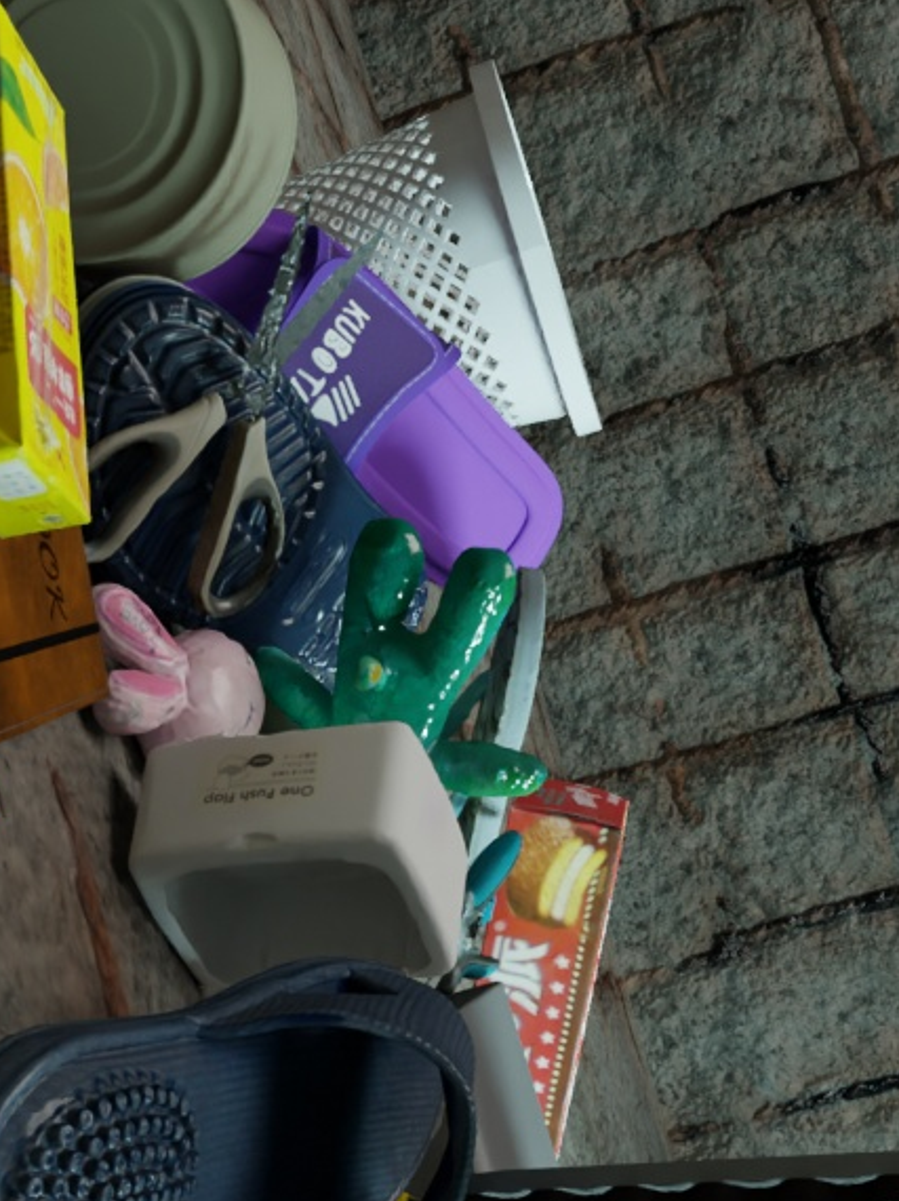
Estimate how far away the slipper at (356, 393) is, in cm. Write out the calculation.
Edges: (255, 232), (540, 565)
Physical span across the line of sight ≈ 20.2 cm
Span in pixels = √((540 - 255)² + (565 - 232)²) = 438 px
Focal length ≈ 1930 px
Distance from the camera = focal length · physical span / span in pixels = 1930 · 20.2 / 438 = 89.0 cm
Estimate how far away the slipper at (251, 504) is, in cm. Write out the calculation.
Edges: (102, 290), (326, 681)
Physical span across the line of sight ≈ 18.6 cm
Span in pixels = √((326 - 102)² + (681 - 290)²) = 451 px
Distance from the camera = focal length · physical span / span in pixels = 1930 · 18.6 / 451 = 79.6 cm
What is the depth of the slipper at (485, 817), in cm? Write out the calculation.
Edges: (529, 568), (449, 983)
Physical span across the line of sight ≈ 21.1 cm
Span in pixels = √((529 - 449)² + (983 - 568)²) = 423 px
Distance from the camera = focal length · physical span / span in pixels = 1930 · 21.1 / 423 = 96.3 cm
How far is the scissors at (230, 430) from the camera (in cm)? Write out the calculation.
Edges: (181, 284), (181, 624)
Physical span across the line of sight ≈ 12.5 cm
Span in pixels = 624 - 284 = 340 px
Distance from the camera = focal length · physical span / span in pixels = 1930 · 12.5 / 340 = 71.0 cm
